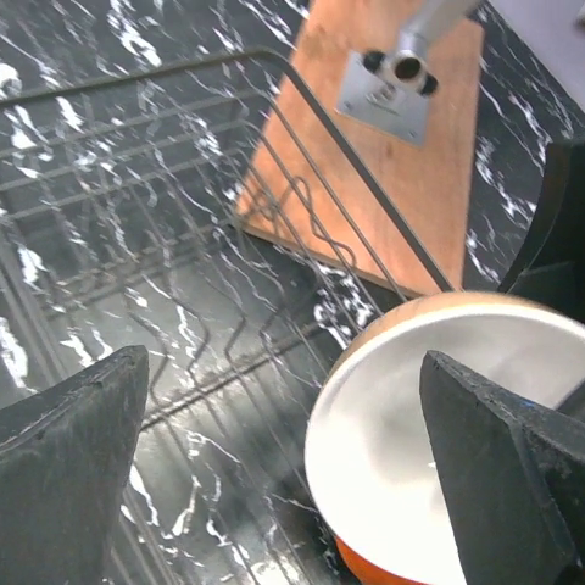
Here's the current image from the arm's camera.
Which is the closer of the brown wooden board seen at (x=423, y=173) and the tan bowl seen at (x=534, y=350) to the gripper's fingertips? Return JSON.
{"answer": "tan bowl"}

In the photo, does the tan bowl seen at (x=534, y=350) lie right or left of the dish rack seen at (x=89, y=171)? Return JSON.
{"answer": "right"}

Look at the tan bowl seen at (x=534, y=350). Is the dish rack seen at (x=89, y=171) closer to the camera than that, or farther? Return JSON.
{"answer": "farther"}

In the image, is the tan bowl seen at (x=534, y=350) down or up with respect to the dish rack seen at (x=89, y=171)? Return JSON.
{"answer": "down"}

